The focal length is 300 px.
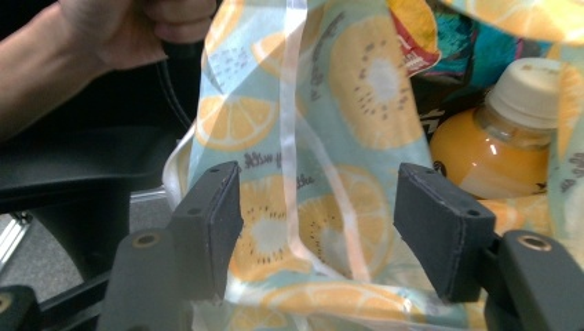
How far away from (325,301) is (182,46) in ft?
0.682

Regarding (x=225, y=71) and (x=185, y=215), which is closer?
(x=185, y=215)

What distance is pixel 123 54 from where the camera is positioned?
23.0 centimetres

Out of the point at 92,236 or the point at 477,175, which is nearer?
the point at 477,175

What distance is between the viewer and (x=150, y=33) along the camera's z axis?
226 mm

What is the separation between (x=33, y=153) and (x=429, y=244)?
1.133ft

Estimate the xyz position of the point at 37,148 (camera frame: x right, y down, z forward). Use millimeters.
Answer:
(-244, -16, 286)

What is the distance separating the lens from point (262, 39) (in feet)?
0.384

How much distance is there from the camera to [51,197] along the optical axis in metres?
0.264

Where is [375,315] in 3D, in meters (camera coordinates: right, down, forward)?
(0.023, 0.042, 0.082)

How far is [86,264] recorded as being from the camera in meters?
0.360

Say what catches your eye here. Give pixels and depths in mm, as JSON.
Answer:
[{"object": "orange juice bottle", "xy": [496, 138], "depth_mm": 141}]

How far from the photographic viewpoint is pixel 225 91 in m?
0.120

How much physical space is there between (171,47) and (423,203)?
212mm

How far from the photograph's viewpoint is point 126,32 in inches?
8.66

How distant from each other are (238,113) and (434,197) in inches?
3.08

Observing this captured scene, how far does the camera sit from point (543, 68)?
0.130 meters

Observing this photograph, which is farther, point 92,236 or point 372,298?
point 92,236
